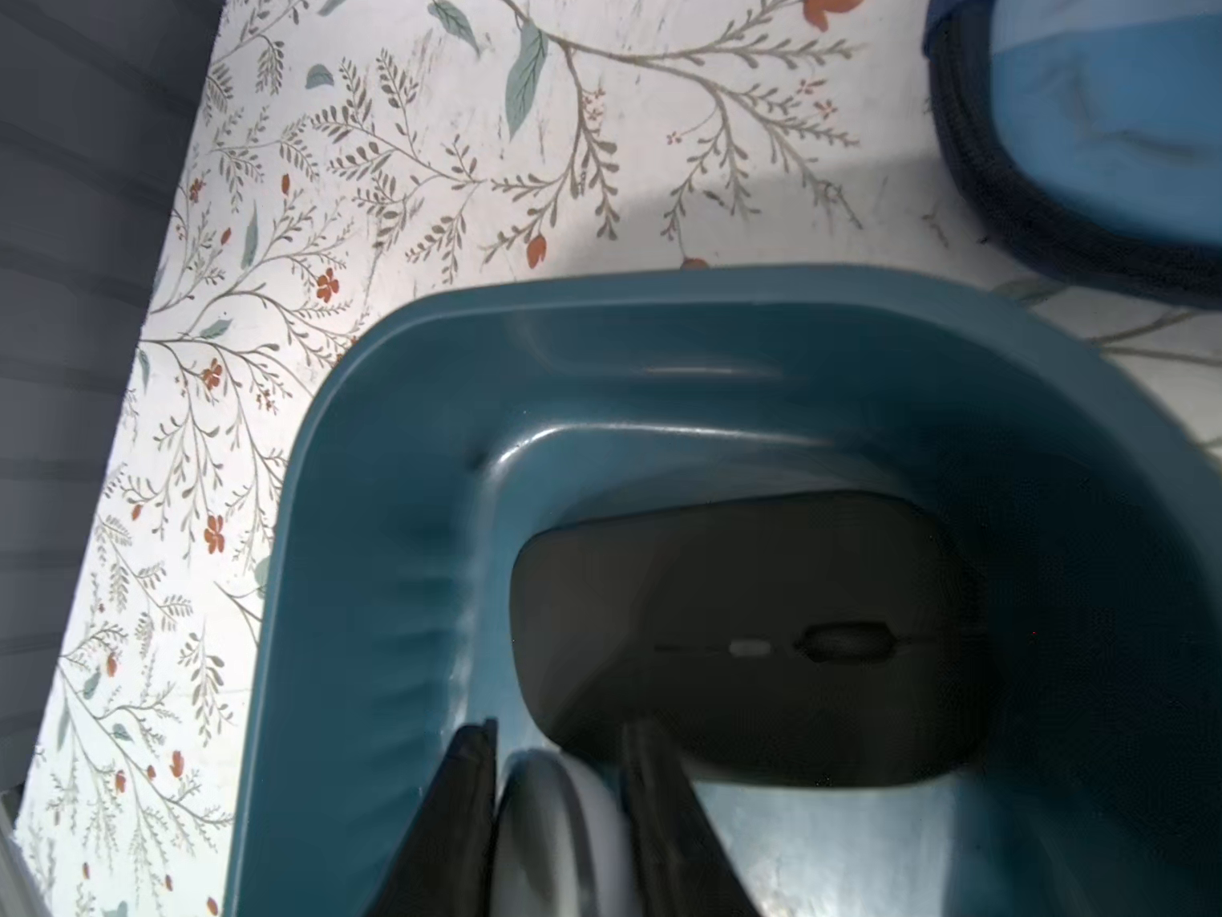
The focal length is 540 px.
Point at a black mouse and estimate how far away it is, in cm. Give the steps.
Location: (778, 624)
Edge pixels: (517, 669), (983, 627)
Apparent size = √((983 - 517)² + (669 - 627)²) = 468 px
True size ≈ 10.5 cm
Depth = focal length × true size / apparent size = 540 × 10.5 / 468 = 12.1 cm
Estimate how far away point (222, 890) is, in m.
0.23
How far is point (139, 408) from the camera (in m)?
0.31
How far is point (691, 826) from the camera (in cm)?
6.9
